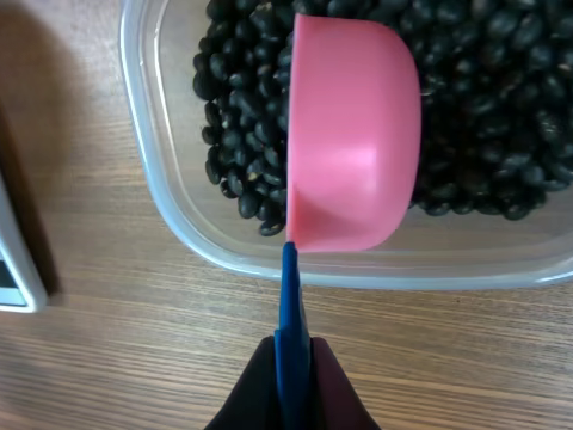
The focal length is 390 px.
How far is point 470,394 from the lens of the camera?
21.0 cm

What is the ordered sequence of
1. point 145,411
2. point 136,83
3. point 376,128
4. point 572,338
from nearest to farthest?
point 376,128 < point 136,83 < point 572,338 < point 145,411

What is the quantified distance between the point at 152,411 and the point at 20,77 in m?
0.255

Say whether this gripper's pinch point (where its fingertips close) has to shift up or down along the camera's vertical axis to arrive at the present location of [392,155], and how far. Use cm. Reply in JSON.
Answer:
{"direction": "up", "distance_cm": 5.2}

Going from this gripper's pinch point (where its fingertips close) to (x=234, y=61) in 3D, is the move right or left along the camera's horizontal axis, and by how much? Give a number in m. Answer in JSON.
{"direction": "left", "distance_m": 0.021}

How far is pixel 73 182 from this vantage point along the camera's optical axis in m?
0.254

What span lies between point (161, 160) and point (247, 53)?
5.0 cm

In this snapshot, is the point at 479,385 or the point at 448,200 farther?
the point at 479,385

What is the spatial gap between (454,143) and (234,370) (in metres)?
0.204

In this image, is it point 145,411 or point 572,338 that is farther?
point 145,411

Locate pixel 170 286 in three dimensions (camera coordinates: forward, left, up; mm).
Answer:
(255, 76, -47)

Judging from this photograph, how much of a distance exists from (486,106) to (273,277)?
93 millimetres

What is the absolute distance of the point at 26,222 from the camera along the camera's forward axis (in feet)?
0.921

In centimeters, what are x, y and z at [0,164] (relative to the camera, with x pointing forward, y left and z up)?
(27.0, 19.8, 3.5)

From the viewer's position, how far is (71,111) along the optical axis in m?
0.236

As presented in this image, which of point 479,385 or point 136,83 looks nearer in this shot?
point 136,83

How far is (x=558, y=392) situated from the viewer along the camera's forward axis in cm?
19.3

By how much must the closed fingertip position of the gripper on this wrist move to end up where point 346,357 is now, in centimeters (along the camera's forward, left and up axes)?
(13.3, -3.4, -5.0)

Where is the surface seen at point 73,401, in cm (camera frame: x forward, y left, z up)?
(33.6, 18.4, -16.2)

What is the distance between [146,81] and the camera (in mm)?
133

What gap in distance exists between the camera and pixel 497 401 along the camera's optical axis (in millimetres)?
206

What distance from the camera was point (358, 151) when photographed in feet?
0.361

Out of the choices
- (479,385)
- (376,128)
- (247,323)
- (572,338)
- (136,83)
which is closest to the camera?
(376,128)

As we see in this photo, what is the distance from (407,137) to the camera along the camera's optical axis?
11.2 centimetres

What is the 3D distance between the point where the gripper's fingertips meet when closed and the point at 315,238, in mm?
36

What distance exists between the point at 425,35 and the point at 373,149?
1.96 inches

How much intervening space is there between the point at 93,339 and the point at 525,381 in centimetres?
29.1
